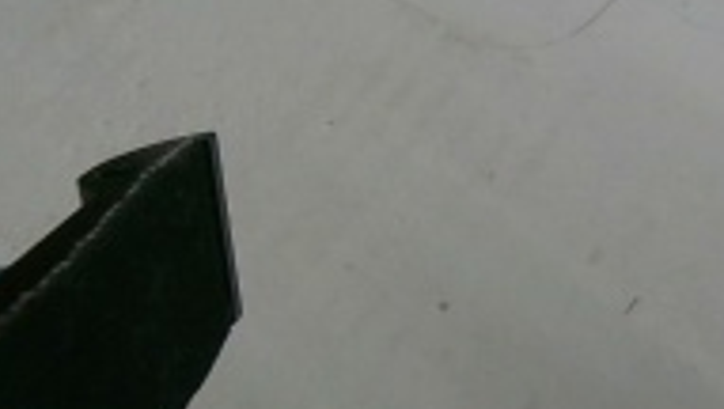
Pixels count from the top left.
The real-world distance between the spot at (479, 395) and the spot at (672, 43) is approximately 10.5cm.
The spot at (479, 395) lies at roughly 18.7cm from the camera.
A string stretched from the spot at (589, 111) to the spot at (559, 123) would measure 0.9cm.
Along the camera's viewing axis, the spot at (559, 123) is 21.0cm out.
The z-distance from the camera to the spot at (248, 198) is 23.2cm.
